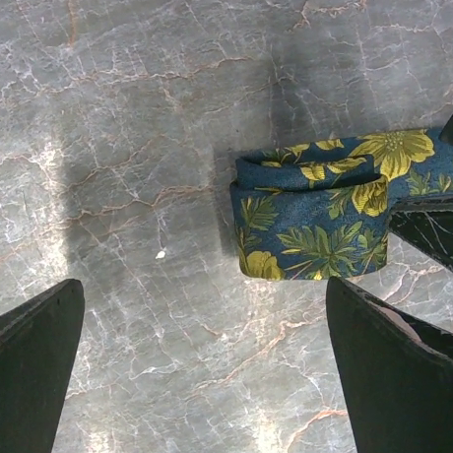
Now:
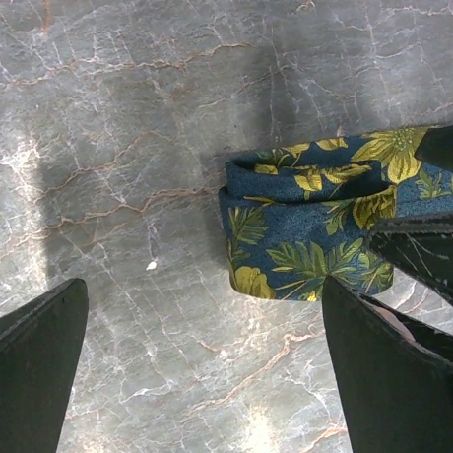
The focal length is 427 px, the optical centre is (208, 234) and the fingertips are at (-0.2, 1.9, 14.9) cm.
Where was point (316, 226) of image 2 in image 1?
[320, 211]
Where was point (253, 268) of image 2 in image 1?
[264, 252]
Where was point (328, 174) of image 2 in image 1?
[329, 165]
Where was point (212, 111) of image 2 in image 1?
[216, 117]
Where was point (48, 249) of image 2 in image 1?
[69, 238]
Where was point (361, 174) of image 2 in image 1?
[358, 165]
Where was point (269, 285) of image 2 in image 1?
[279, 266]
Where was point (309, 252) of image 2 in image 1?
[314, 235]
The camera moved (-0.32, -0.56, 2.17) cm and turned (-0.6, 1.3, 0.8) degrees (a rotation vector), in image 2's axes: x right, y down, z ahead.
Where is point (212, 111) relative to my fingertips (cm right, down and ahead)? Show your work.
Same point in image 1: (216, 117)
Lens distortion: small
Corrected for the turn = (216, 117) rotated by (0.6, -1.3, -0.8) degrees = (205, 112)
Parallax in x = 205 − 212 = -7 px, too small to triangulate
Estimated depth ≈ 18.3 cm
Right of the camera = (x − centre x) × depth / focal length = (212 − 208) × 18.3 / 427 = 0.2 cm
Down from the camera = (y − centre y) × depth / focal length = (111 − 234) × 18.3 / 427 = -5.3 cm
From the fingertips = (right, down, depth) − fingertips = (0.2, -5.3, 18.3) − (-0.2, 1.9, 14.9) = (0.4, -7.2, 3.4) cm
Between the fingers? no
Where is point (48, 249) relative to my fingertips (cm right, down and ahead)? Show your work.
Same point in image 1: (69, 238)
Lens distortion: small
Corrected for the turn = (69, 238) rotated by (0.6, -1.3, -0.8) degrees = (58, 236)
Parallax in y = 236 − 249 = -13 px
Pixels from centre = 236 − 234 = 2 px
Depth = (focal length × move down − pixels from centre × move ahead) / parallax = (427 × (-0.56) − 2 × 2.17) / (-13) = (-239.12 − 4.34) / (-13) = -243.46 / (-13) = 18.7 cm
Right of the camera = (x − centre x) × depth / focal length = (48 − 208) × 18.7 / 427 = -7.0 cm
Down from the camera = (y − centre y) × depth / focal length = (249 − 234) × 18.7 / 427 = 0.7 cm
From the fingertips = (right, down, depth) − fingertips = (-7.0, 0.7, 18.7) − (-0.2, 1.9, 14.9) = (-6.8, -1.2, 3.8) cm
Between the fingers? no
